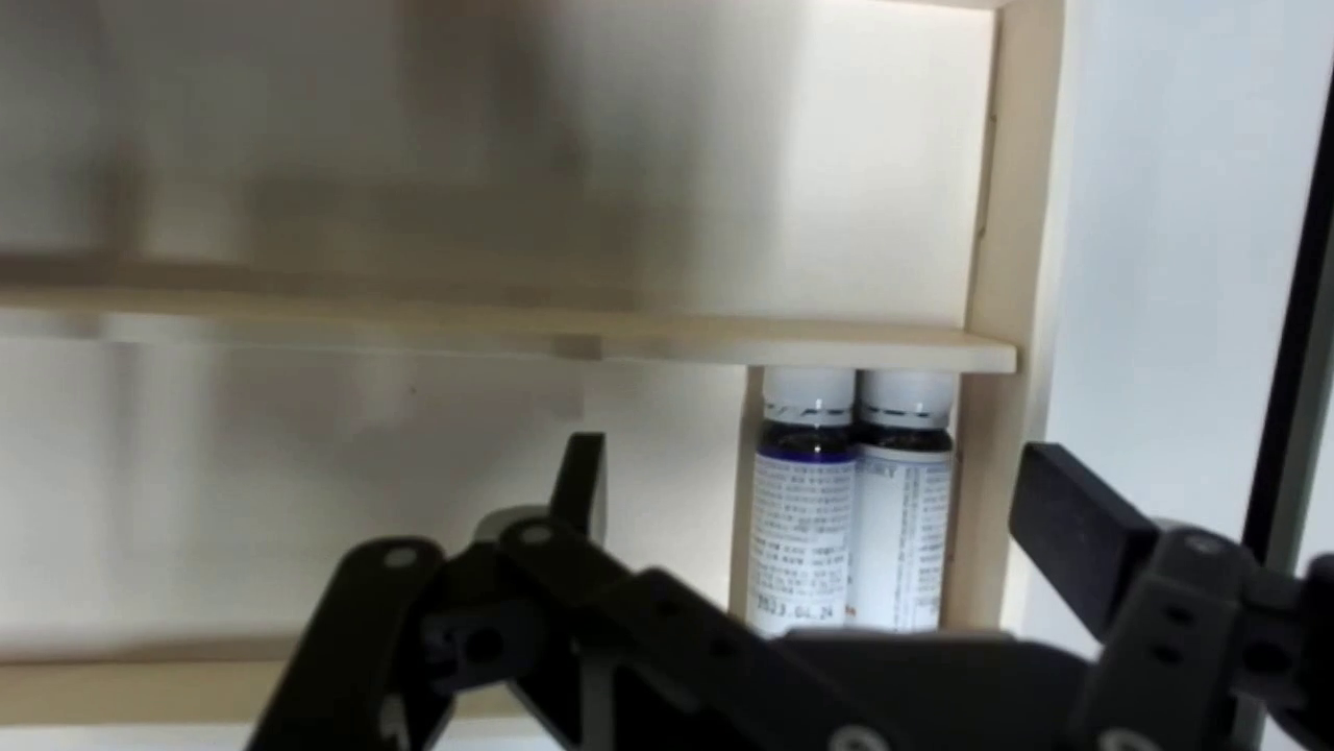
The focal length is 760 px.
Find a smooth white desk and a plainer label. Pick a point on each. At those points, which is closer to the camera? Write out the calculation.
Smooth white desk: pixel (1167, 262), depth ≈ 20.5 cm
Plainer label: pixel (903, 537), depth ≈ 17.6 cm
Compare the depths: 17.6 < 20.5
Answer: plainer label
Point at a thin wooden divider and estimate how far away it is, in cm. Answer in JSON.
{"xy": [469, 333], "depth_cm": 16.2}
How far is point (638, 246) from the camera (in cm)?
18.4
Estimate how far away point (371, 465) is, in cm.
18.2
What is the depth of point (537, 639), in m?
0.117
